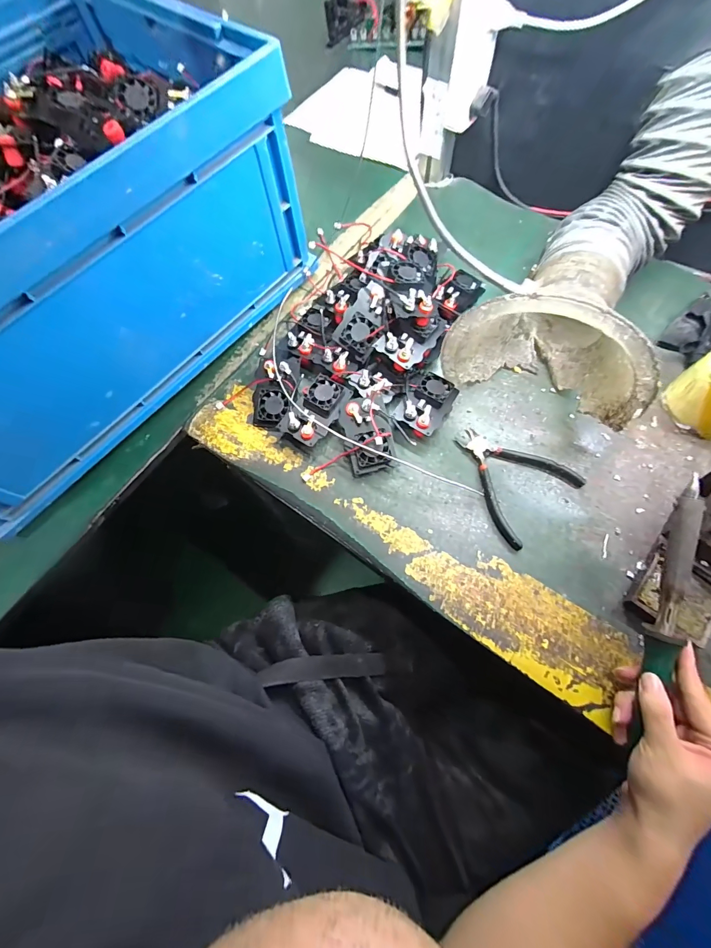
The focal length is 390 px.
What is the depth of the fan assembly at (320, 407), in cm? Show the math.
Edges: (333, 380), (292, 443)
Physical span across the line of sight ≈ 9.4 cm
Span in pixels = sqrt((333 - 292)^2 + (443 - 380)^2) = 75 px
Depth = focal length * physical span / span in pixels = 390 * 9.4 / 75 = 48.9 cm
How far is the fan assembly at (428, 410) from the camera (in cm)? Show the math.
Edges: (441, 376), (407, 439)
Physical span across the line of sight ≈ 8.9 cm
Span in pixels = sqrt((441 - 407)^2 + (439 - 376)^2) = 72 px
Depth = focal length * physical span / span in pixels = 390 * 8.9 / 72 = 48.2 cm
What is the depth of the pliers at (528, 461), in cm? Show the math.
Edges: (456, 439), (584, 484)
Physical span across the line of sight ≈ 16.2 cm
Span in pixels = sqrt((584 - 456)^2 + (484 - 439)^2) = 136 px
Depth = focal length * physical span / span in pixels = 390 * 16.2 / 136 = 46.5 cm
